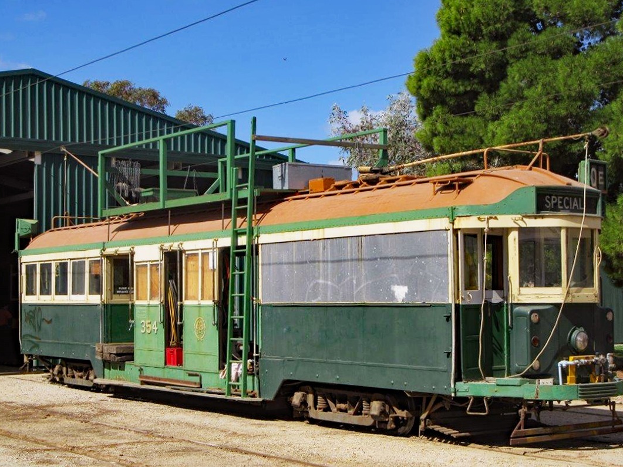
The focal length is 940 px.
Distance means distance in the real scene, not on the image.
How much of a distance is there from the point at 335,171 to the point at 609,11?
876 centimetres

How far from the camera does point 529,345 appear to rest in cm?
1027

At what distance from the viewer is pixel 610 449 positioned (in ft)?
34.4

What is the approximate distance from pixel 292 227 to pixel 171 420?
3.32 meters

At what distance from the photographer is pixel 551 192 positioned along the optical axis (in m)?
10.5

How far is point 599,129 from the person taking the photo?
11.0 metres

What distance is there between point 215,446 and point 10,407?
5672mm

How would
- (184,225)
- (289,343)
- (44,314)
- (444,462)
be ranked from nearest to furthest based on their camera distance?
(444,462) < (289,343) < (184,225) < (44,314)

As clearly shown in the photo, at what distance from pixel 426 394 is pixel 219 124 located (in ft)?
18.5

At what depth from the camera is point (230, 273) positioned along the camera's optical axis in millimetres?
13355

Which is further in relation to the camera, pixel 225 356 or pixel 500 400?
pixel 225 356

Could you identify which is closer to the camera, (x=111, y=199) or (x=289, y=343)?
(x=289, y=343)

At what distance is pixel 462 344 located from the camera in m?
10.3

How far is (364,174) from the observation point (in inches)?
504

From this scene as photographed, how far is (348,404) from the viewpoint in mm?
11905

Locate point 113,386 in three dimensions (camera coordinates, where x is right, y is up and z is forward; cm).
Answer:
(-356, -275, 1682)

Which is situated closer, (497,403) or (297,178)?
(497,403)

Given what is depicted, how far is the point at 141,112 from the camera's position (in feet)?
80.7

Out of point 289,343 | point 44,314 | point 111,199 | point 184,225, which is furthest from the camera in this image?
point 111,199

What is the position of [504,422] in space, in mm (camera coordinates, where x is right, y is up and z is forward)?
(2313, -2274, 11236)

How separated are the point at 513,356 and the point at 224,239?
5.02 m

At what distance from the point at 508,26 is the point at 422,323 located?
1232 cm

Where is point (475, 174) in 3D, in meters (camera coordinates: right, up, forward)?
(1.96, 0.70, 11.14)
